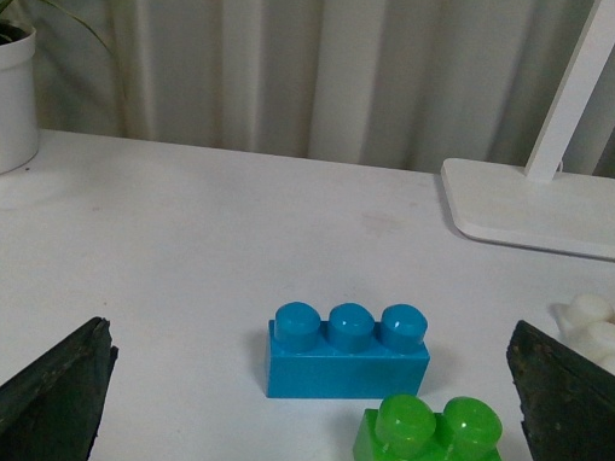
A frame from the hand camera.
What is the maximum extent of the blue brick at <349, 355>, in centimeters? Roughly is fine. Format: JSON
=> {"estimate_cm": 10}
